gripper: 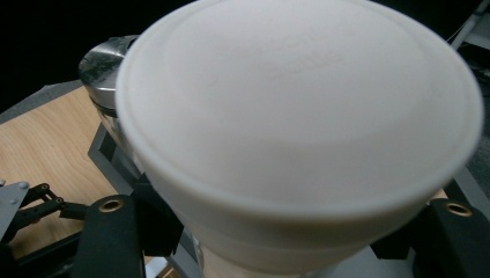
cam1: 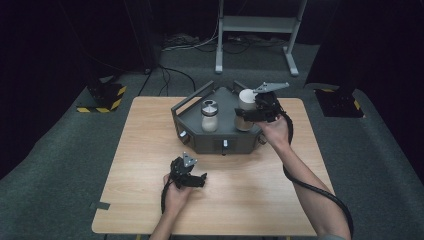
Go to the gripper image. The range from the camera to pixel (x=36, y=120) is 0.42 m.
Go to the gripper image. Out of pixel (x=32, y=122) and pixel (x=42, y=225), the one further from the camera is pixel (x=32, y=122).
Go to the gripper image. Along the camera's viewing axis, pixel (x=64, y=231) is 0.31 m out.
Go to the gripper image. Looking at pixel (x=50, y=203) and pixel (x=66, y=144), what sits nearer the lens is pixel (x=50, y=203).
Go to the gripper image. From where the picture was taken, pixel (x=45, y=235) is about 0.31 m away.
